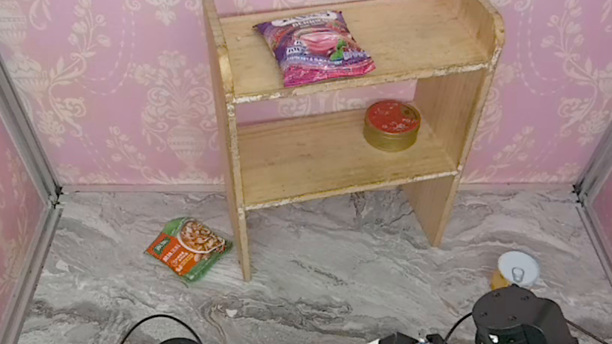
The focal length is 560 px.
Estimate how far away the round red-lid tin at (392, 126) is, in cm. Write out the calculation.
True size: about 10.5 cm
Opposite edges: (362, 126), (422, 126)
Size in the image = 422 - 362 = 60 px
Depth = focal length * true size / size in the image = 560 * 10.5 / 60 = 98.0 cm
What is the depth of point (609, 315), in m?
1.024
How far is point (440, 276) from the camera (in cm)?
108.8
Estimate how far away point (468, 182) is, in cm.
126.6
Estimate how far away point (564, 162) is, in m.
1.238
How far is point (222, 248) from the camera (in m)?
1.115
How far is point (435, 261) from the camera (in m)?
1.110
